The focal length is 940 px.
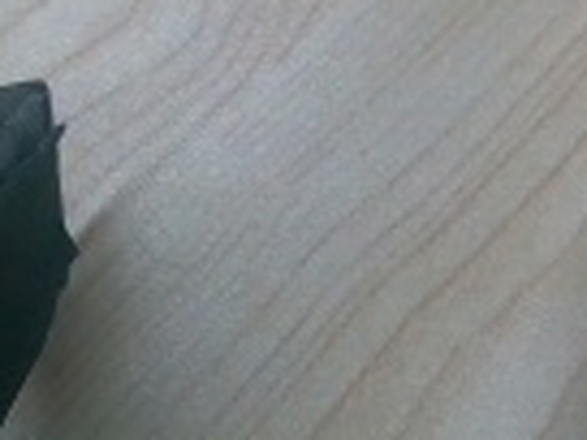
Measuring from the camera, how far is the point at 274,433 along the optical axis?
9.8 centimetres

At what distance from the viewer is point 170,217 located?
0.351 feet

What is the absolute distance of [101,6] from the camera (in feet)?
0.386

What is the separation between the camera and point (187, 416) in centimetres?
9.9

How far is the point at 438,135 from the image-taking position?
110 mm

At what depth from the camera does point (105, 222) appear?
0.107 metres

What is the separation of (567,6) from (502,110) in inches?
0.69

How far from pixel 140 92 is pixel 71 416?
0.038 meters

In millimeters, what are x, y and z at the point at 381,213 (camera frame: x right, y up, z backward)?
(10, 1, -106)

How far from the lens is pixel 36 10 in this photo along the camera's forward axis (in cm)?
11.8

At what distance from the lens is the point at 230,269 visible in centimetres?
10.4

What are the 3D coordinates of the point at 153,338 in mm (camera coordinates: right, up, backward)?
(-15, -13, -102)

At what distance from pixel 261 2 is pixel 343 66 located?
1.4cm

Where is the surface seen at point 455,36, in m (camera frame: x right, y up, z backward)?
(0.020, 0.023, -0.115)

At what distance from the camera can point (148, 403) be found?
9.9 centimetres

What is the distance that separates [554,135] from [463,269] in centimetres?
2.0

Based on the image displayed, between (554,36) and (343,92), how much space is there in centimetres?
2.8
